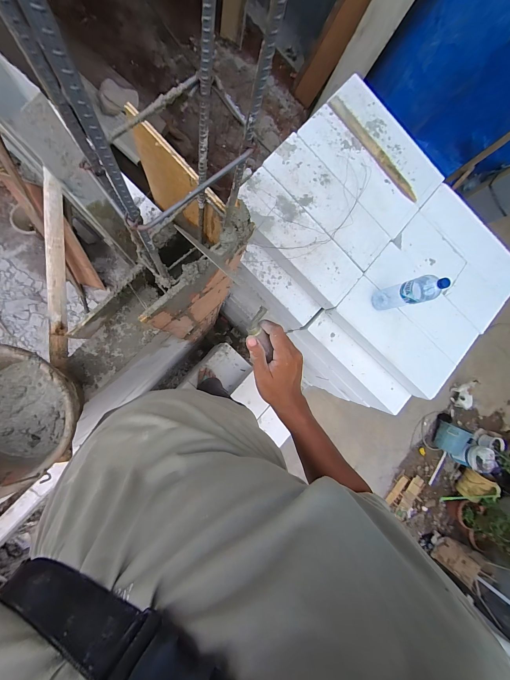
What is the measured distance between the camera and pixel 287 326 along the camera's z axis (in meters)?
1.324

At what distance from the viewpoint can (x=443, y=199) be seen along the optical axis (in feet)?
3.656

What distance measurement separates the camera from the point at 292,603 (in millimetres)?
174

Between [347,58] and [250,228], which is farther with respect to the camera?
[347,58]

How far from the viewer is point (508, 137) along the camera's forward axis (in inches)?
72.08

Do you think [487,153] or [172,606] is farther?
[487,153]

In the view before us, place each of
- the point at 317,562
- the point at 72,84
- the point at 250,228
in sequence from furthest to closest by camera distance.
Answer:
the point at 250,228 → the point at 317,562 → the point at 72,84

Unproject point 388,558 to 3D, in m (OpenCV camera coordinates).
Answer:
(0.114, 0.187, 0.220)

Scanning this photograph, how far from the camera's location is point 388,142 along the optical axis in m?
1.071

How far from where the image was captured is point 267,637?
0.517 feet

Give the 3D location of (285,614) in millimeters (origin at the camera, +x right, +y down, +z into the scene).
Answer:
(20, 180, 169)

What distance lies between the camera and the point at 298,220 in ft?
3.347

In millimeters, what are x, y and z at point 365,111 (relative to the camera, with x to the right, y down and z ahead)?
(454, -942, 1063)

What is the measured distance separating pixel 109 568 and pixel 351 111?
4.822 feet

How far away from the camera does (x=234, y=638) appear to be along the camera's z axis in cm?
15.6

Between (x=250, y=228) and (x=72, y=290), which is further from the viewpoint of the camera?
(x=72, y=290)

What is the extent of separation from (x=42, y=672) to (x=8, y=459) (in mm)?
485

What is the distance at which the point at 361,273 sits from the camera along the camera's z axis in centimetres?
105.4

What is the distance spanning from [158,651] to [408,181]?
1446 mm

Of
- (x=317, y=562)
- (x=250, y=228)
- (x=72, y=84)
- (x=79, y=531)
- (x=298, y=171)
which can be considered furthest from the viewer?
(x=298, y=171)

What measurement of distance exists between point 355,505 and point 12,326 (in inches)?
105.62

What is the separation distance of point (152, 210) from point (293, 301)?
0.657m

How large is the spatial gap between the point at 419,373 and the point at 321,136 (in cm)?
105.8
